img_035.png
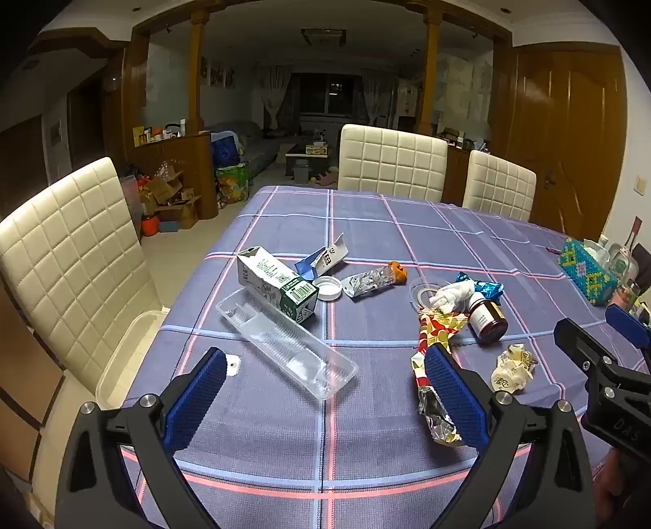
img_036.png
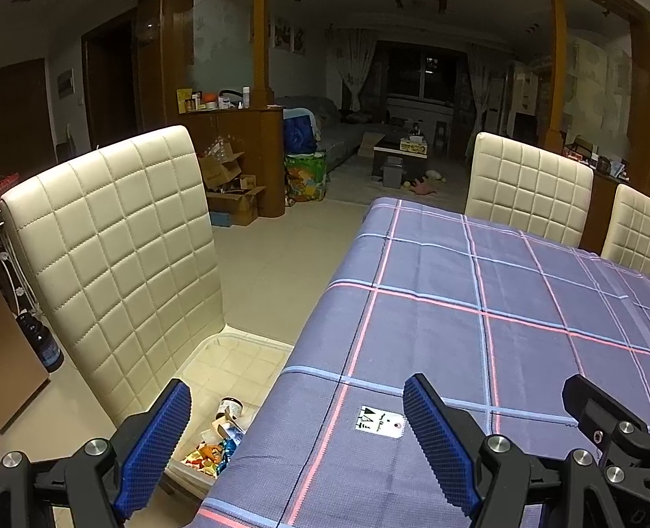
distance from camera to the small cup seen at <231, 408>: 54 centimeters
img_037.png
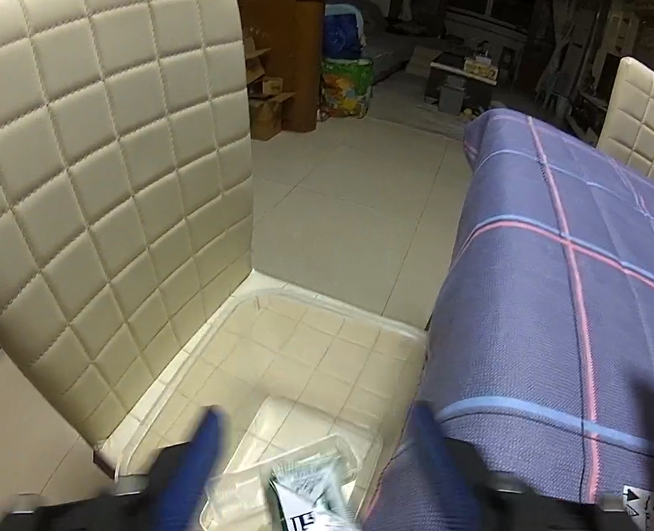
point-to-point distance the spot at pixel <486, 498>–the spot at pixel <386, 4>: 628 centimeters
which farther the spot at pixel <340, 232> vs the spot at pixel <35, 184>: the spot at pixel <340, 232>
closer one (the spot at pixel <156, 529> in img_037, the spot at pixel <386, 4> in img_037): the spot at pixel <156, 529> in img_037
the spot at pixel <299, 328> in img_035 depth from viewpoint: 27 centimeters
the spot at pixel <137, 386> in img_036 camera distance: 52 centimeters
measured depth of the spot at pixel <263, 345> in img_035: 26 centimeters
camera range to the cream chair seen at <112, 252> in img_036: 44 centimeters
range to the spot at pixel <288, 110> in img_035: 492 centimeters
